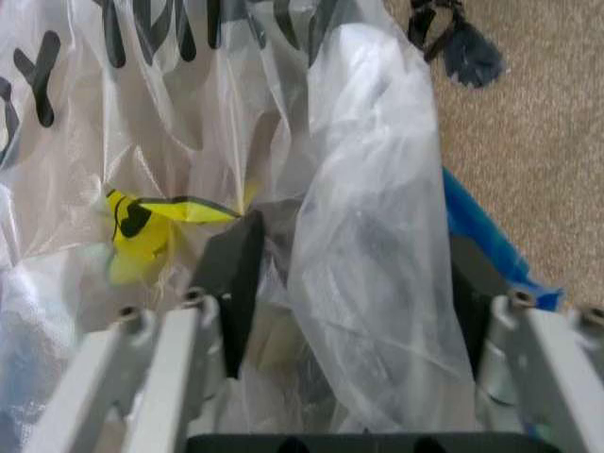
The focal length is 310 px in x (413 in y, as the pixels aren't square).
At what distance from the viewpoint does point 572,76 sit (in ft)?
0.941

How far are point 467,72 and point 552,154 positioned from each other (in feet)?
0.325

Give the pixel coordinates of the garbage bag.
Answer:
(368, 189)

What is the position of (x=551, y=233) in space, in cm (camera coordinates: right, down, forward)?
(22.8, 0.4, 27.3)

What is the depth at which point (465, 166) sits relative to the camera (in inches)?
12.09

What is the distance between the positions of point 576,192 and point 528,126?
2.34 inches

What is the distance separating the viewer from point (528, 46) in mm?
303

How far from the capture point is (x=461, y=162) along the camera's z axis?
309 mm

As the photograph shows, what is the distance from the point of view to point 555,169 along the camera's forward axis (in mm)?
280

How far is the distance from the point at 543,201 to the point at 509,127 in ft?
0.202

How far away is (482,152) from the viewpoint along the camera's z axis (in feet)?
0.995

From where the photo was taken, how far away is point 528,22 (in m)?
0.306

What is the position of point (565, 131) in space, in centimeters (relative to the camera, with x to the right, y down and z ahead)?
(24.9, -6.7, 28.2)

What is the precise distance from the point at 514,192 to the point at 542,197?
2.2 cm

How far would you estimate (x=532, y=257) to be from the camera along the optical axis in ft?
0.903
